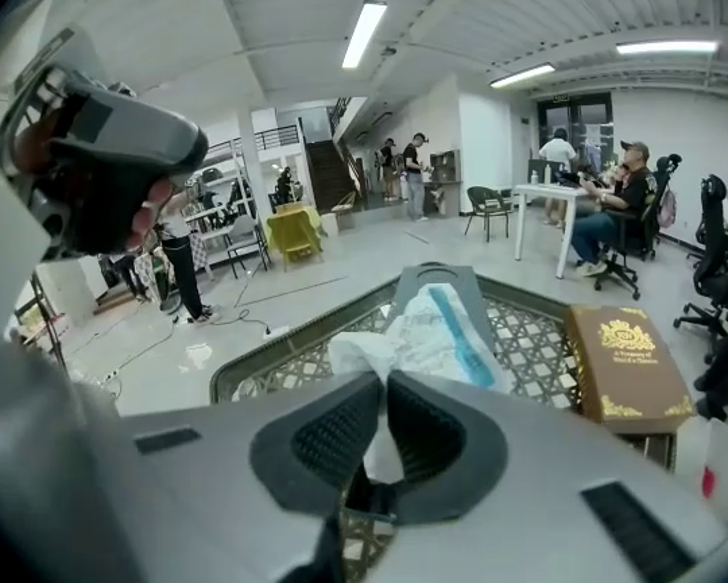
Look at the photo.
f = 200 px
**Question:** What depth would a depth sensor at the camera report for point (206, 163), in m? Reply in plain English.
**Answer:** I'd estimate 2.75 m.

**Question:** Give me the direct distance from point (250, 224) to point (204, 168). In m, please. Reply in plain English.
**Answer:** It comes to 1.83 m.

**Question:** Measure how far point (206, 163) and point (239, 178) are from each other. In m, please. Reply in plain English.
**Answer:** About 0.91 m.

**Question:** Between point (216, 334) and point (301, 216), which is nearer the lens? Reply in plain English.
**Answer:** Point (216, 334) is closer.

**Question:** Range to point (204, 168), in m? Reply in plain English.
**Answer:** About 2.85 m.

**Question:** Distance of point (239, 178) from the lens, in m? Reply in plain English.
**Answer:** Looks like 2.73 m.

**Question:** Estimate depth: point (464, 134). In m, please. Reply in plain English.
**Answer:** That's 2.78 m.

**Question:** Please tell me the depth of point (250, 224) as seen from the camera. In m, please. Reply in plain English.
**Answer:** 2.66 m from the camera.

